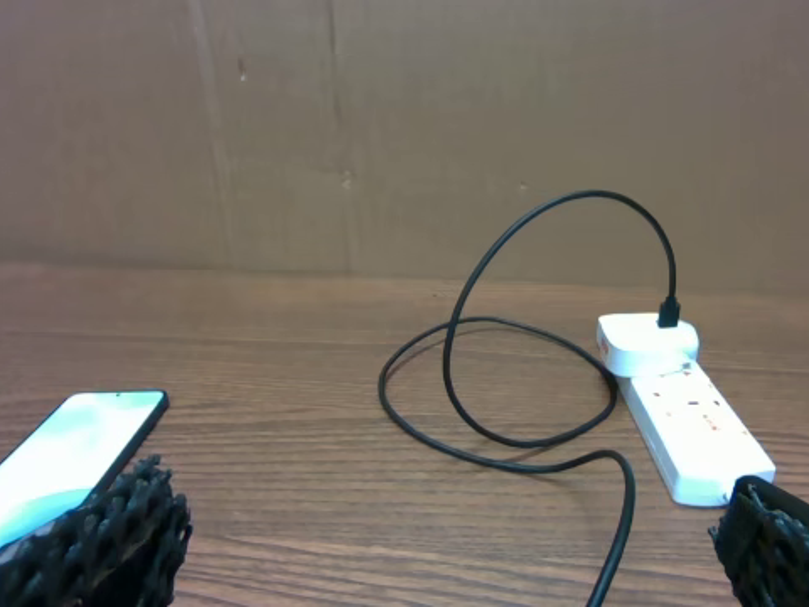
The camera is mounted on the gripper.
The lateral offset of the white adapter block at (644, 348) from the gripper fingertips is 5.1 inches to the right.
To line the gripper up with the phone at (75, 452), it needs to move 10.0 inches to the left.
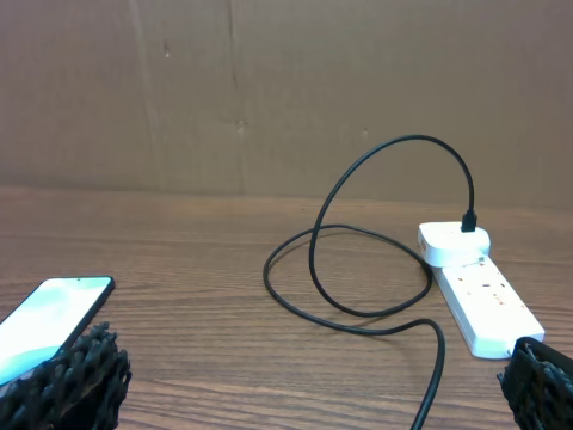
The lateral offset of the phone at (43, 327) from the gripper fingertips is 10.0 inches to the left.
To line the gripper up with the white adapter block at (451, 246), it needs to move 5.1 inches to the right.
